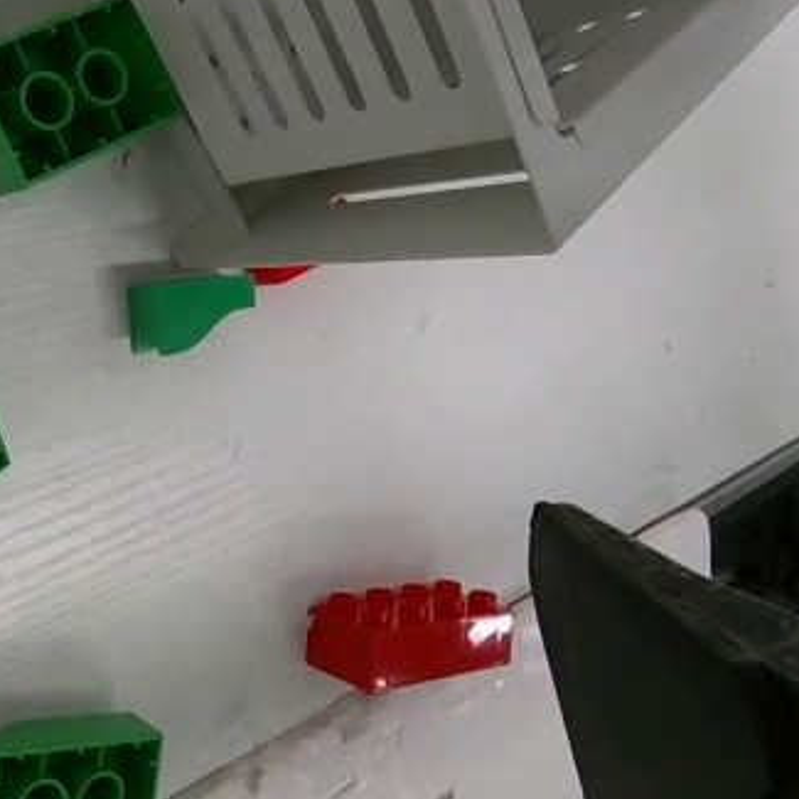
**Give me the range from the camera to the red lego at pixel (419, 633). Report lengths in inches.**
11.8 inches

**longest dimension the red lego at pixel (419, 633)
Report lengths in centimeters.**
7.1 centimeters

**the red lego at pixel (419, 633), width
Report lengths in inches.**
1.2 inches

